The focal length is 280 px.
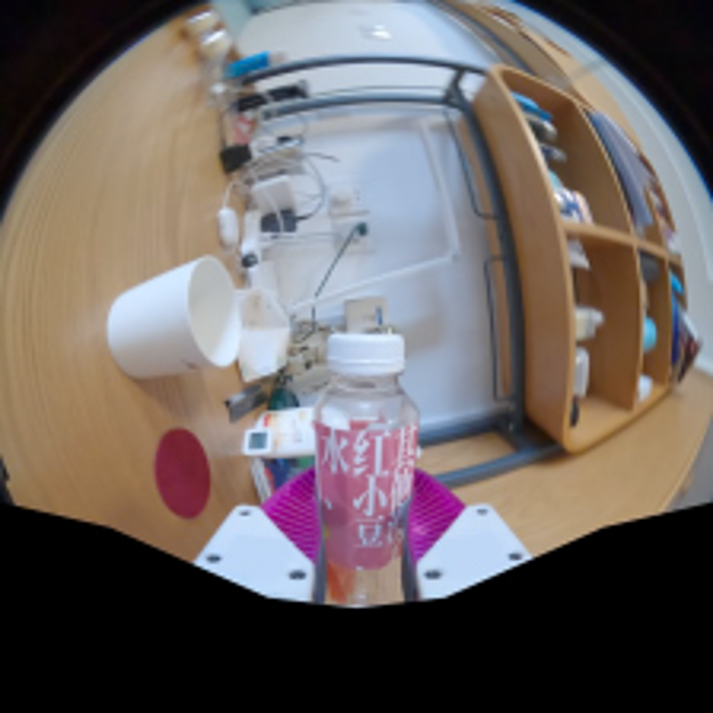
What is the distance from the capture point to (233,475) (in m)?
0.298

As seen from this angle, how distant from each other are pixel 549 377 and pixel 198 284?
536 mm

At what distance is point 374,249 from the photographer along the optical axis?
56.0 centimetres

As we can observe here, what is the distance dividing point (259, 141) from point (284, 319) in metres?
0.438

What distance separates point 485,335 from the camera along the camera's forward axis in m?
0.607

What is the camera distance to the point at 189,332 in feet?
0.435

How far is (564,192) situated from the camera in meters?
0.323

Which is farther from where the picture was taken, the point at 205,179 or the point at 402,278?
the point at 402,278

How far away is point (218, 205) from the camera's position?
12.95 inches

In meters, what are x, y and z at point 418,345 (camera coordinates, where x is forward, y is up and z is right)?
(0.607, 0.023, 0.135)

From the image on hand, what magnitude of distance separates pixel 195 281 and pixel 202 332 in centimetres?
4.0

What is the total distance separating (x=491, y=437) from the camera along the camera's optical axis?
1.894 ft

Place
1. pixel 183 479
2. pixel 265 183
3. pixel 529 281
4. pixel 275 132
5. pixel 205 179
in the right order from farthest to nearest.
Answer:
pixel 275 132, pixel 529 281, pixel 265 183, pixel 205 179, pixel 183 479

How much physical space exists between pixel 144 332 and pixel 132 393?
2.57 inches

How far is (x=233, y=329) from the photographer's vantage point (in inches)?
7.95

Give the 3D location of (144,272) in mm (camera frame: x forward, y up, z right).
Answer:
(183, 74, -188)

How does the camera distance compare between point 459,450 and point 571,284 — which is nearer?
point 571,284

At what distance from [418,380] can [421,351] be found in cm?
6.6

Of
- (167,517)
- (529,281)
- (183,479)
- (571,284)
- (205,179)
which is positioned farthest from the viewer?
(529,281)

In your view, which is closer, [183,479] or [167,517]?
[167,517]

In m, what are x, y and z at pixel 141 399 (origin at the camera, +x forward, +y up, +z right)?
(0.170, -0.035, -0.173)

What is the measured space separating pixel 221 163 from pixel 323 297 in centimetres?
31.7

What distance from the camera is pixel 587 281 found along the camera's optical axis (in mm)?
506
